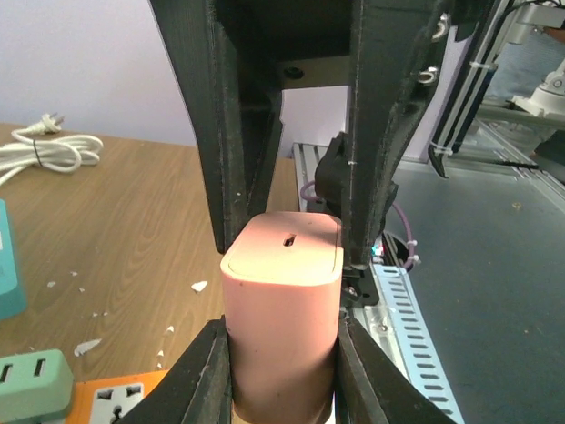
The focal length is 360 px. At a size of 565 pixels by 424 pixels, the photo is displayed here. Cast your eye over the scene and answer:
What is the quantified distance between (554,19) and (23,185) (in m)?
0.873

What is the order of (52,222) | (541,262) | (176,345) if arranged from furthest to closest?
(541,262)
(52,222)
(176,345)

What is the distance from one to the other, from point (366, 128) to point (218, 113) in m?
0.038

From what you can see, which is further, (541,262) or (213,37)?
(541,262)

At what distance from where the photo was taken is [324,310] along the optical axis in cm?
7.6

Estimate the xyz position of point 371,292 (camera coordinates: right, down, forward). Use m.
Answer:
(0.103, 0.093, 0.412)

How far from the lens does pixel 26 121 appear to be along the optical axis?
66.4 cm

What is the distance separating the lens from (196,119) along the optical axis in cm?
9.4

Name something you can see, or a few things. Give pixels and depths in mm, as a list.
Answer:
- green adapter [28,383]: 213 mm

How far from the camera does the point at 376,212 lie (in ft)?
0.307

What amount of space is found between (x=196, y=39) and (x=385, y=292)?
1.288 ft

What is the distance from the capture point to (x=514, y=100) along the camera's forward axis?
120.3cm

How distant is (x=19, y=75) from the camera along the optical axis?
2.030 ft

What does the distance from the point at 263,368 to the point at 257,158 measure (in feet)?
0.230

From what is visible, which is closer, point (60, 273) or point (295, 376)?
point (295, 376)

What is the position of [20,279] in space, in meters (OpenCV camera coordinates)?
(-0.248, 0.064, 0.333)

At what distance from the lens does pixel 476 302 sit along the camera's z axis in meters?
0.436

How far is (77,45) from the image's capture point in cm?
59.2
